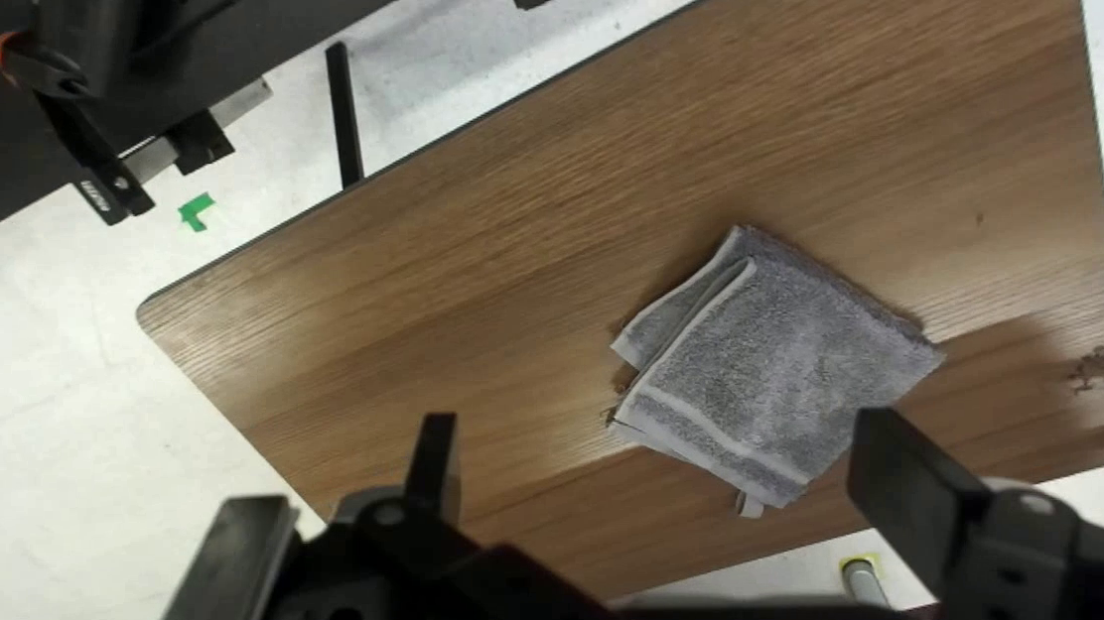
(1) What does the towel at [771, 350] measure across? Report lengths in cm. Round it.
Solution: 19
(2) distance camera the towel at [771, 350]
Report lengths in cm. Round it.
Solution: 51
